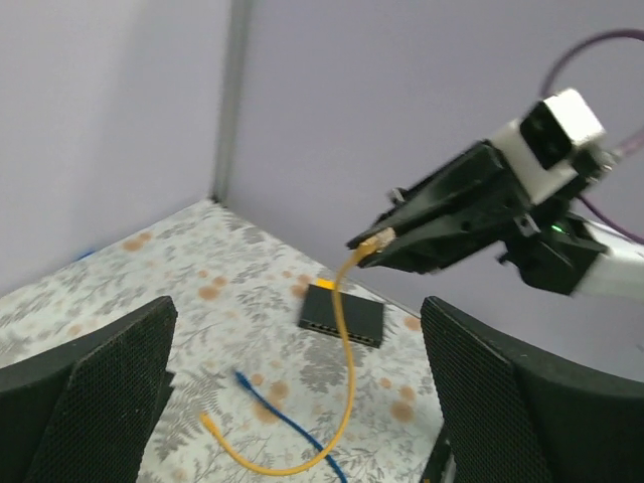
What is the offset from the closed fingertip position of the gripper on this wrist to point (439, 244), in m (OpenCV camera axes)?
(0.096, -0.018, 0.181)

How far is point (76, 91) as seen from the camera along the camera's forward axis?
2.145ft

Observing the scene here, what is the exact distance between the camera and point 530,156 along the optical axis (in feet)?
1.022

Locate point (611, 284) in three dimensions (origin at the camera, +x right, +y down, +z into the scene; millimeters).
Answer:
(260, 39, 395)

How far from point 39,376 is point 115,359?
2.3 centimetres

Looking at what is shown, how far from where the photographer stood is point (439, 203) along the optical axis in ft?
1.028

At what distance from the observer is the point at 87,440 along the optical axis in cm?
8.5

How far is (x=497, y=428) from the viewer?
9.3 cm

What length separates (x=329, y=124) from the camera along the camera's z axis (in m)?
0.899

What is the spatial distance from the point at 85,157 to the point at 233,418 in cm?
49.9

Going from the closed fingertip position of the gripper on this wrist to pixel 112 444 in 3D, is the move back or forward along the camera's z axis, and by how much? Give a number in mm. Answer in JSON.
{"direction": "back", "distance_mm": 52}

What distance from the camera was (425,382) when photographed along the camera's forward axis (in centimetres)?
76.5

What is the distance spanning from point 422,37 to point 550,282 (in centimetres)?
52.3

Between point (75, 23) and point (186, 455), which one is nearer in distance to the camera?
point (186, 455)

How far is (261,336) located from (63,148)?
0.451 metres

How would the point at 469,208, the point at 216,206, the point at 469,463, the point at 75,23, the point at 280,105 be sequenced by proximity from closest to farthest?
the point at 469,463, the point at 469,208, the point at 75,23, the point at 280,105, the point at 216,206

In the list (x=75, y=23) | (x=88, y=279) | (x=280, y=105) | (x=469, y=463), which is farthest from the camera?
(x=280, y=105)

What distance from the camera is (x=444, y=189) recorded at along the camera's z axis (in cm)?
31.4

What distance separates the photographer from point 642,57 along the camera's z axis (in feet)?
2.032

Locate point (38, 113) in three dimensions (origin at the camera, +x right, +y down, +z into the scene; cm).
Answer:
(-41.7, -18.9, 61.7)

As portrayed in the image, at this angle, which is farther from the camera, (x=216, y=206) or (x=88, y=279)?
(x=216, y=206)

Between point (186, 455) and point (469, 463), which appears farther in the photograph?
point (186, 455)

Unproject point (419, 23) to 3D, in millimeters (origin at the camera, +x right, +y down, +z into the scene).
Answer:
(164, -370, 741)

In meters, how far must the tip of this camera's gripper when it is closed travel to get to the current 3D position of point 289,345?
0.635

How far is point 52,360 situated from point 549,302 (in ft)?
2.964

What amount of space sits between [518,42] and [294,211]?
0.566 meters

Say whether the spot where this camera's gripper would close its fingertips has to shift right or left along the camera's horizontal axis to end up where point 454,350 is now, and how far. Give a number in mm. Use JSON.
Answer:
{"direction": "right", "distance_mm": 43}
